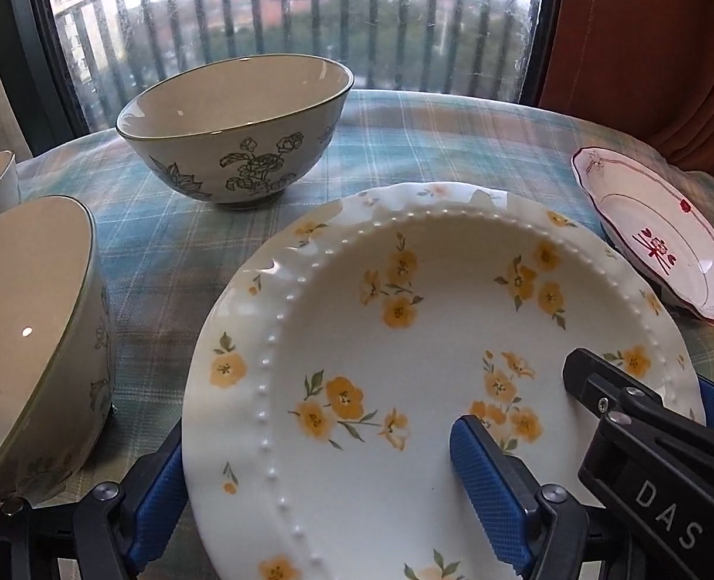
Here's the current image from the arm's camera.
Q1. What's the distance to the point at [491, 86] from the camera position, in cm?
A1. 44.5 cm

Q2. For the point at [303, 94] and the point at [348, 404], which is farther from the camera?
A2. the point at [303, 94]

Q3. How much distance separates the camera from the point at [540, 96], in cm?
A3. 33.7 cm

